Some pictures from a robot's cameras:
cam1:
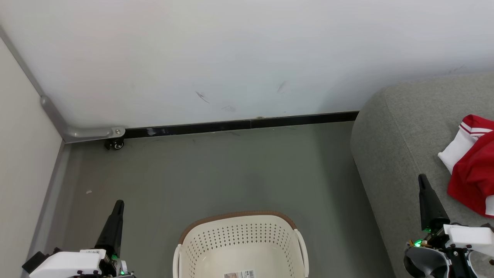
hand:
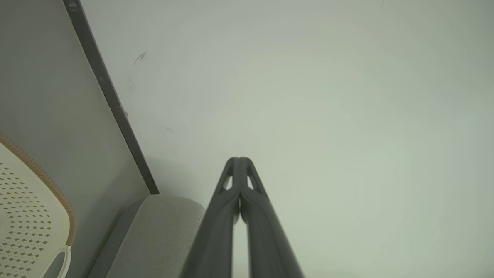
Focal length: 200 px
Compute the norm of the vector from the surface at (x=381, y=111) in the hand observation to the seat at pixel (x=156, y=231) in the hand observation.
About 87.8 cm
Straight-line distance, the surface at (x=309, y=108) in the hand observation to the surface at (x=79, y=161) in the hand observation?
About 80.3 cm
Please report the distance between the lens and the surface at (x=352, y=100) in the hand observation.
About 69.8 cm
